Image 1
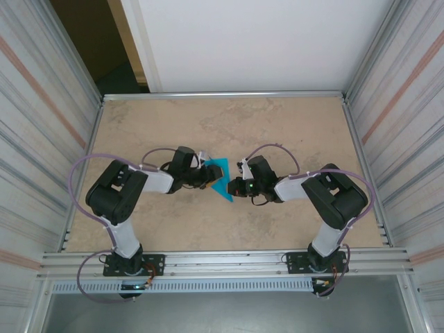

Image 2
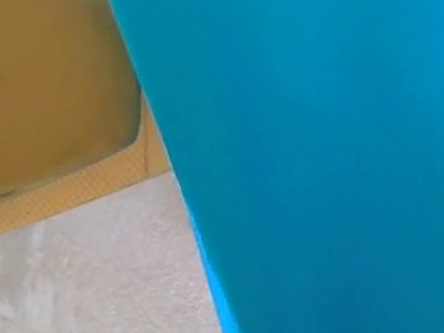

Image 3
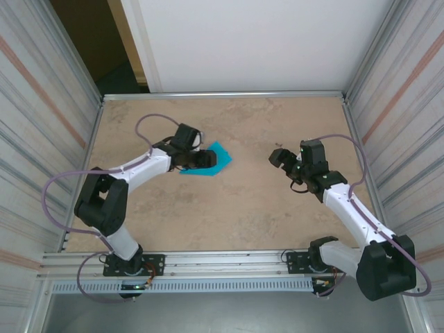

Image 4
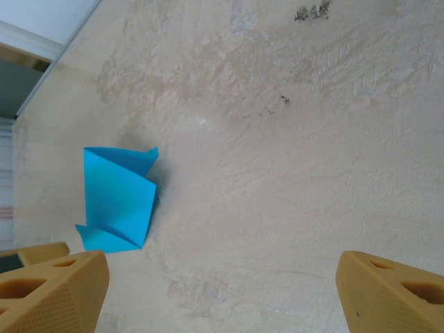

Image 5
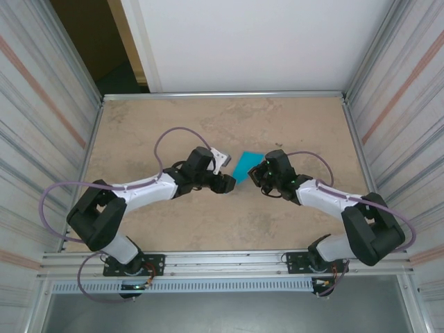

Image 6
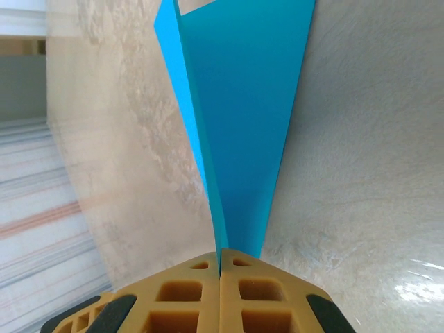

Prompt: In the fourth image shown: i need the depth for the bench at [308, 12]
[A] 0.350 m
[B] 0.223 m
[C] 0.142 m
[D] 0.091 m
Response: [B]

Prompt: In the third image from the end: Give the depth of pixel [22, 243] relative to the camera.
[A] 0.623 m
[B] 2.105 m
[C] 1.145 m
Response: [A]

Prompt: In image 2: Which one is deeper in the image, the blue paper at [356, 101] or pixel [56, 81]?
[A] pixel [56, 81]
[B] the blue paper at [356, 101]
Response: [B]

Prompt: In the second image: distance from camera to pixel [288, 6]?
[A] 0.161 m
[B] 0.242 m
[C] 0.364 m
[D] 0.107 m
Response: [D]

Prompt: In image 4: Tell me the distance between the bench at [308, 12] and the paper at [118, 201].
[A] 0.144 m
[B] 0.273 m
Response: [B]

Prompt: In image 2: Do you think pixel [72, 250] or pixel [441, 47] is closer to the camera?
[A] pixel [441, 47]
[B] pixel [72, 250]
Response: [A]

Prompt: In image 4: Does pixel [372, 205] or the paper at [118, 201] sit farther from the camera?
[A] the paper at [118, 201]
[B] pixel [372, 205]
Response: [A]

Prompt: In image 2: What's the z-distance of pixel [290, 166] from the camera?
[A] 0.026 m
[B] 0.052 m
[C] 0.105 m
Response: [C]

